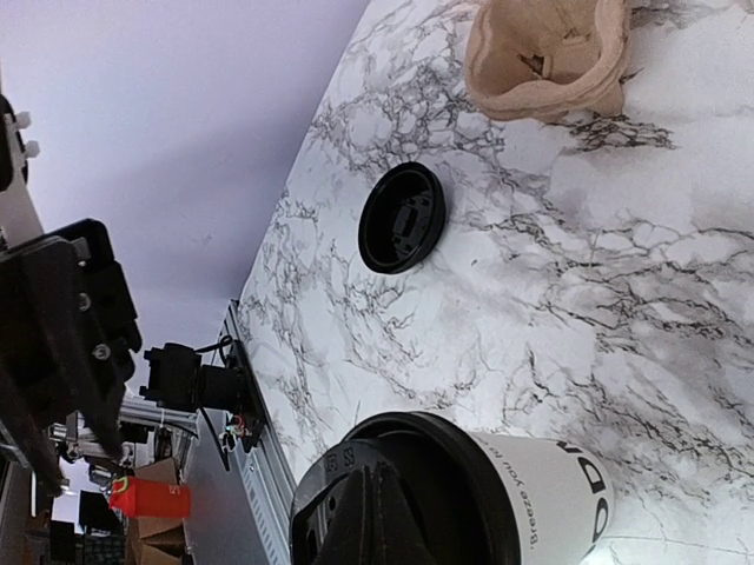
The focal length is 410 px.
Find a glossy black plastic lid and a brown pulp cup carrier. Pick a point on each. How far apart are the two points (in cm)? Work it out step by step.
Glossy black plastic lid: pixel (402, 224), depth ≈ 32.6 cm
Brown pulp cup carrier: pixel (543, 58), depth ≈ 21.9 cm
Difference across the image ≈ 13.0 cm
Depth difference = 32.6 - 21.9 = 10.7 cm
Total distance = sqrt(difference across the image^2 + depth difference^2) = sqrt(13.0^2 + 10.7^2) = 16.8 cm
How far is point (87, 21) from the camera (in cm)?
43.5
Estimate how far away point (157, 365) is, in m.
0.46
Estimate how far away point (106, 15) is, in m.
0.45
